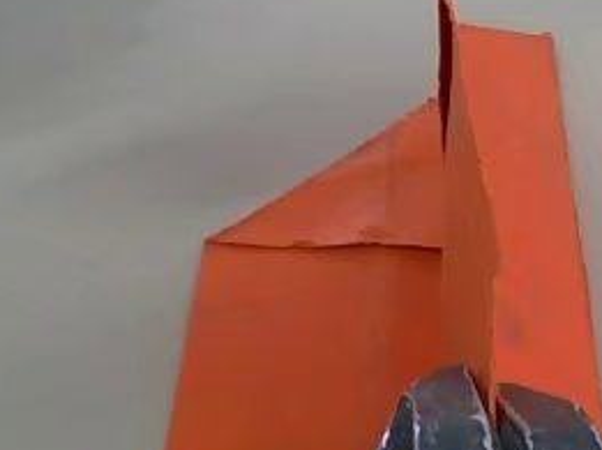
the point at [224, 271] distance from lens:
0.178 m
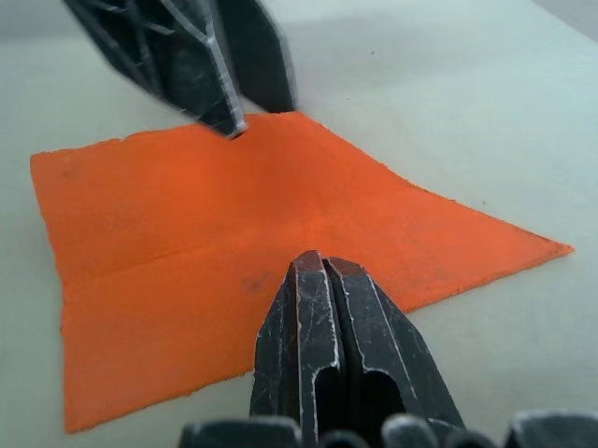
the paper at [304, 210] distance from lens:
0.119 m
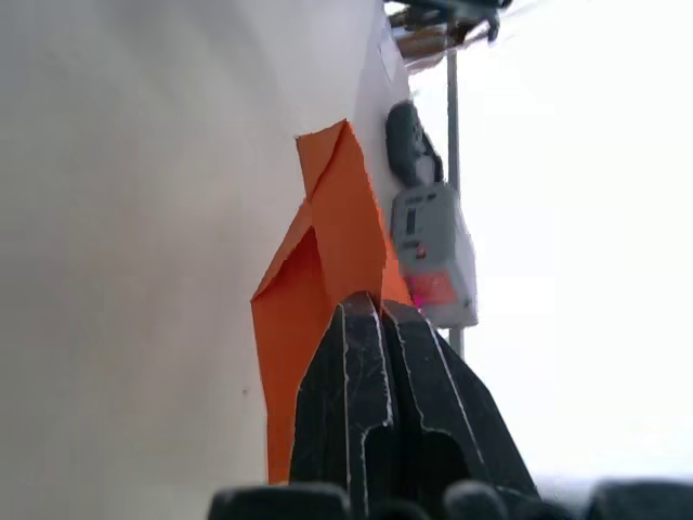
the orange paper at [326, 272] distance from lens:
0.120 m
